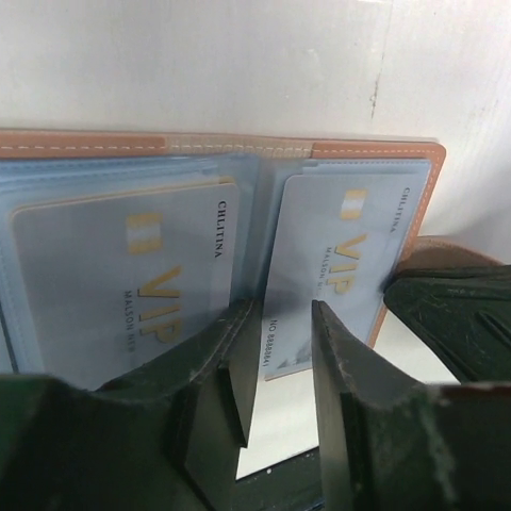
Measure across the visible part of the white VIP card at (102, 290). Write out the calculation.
Physical size ≈ 5.5 cm
Opposite edges: (28, 302), (231, 272)
Size in pixels = sqrt((231 - 28)^2 + (302 - 272)^2) = 205 px
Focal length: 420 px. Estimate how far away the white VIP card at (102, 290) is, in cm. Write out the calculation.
Distance = focal length * physical size / size in pixels = 420 * 5.5 / 205 = 11.3 cm
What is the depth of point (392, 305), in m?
0.170
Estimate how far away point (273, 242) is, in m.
0.136
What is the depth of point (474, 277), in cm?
16.5
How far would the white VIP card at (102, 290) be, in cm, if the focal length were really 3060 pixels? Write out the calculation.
Distance = focal length * physical size / size in pixels = 3060 * 5.5 / 205 = 82.1 cm
